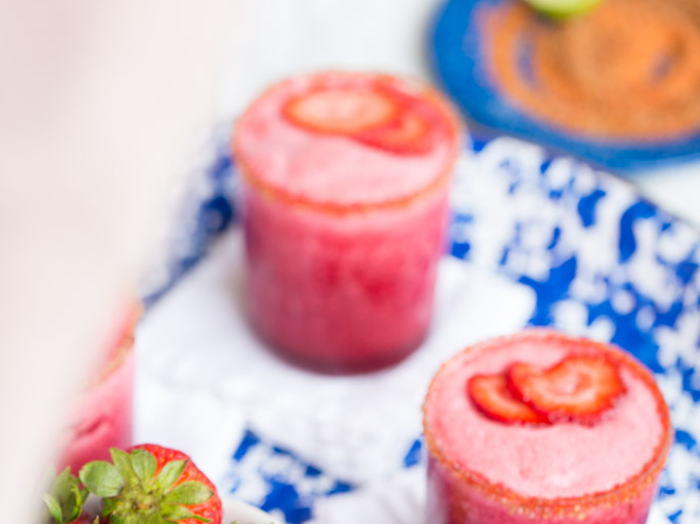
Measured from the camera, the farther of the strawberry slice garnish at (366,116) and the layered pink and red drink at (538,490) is the strawberry slice garnish.
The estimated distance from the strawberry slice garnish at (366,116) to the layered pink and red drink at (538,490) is 21cm.
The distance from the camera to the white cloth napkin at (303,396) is 76cm.
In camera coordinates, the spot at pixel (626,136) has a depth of 94cm.
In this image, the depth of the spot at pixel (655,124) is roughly 95cm.
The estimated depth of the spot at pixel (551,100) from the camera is 97cm.
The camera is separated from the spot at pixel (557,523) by 61cm.
